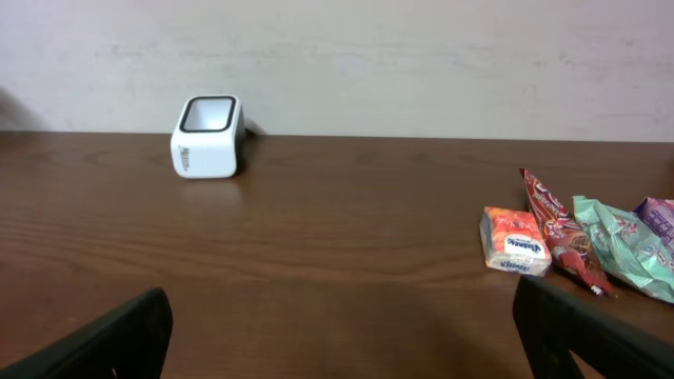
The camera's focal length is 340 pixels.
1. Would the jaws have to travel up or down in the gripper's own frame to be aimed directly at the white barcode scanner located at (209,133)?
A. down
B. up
A
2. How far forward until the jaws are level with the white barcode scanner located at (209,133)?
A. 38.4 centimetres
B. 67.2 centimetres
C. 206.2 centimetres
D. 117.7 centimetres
A
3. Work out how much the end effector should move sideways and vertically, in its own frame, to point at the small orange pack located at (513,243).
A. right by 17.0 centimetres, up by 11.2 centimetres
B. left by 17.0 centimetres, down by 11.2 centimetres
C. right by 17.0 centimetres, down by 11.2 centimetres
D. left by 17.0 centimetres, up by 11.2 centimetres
C
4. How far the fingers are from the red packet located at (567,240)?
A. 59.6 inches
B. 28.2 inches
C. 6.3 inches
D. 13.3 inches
D
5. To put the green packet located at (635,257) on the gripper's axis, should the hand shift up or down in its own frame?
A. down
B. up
A
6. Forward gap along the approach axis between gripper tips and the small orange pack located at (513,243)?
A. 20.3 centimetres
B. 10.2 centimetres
A
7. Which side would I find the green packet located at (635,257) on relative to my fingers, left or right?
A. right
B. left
A
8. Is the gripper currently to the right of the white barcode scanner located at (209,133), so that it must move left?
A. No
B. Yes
B
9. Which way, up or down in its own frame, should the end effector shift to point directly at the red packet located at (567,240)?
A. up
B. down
B
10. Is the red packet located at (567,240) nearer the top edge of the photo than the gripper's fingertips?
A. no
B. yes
B
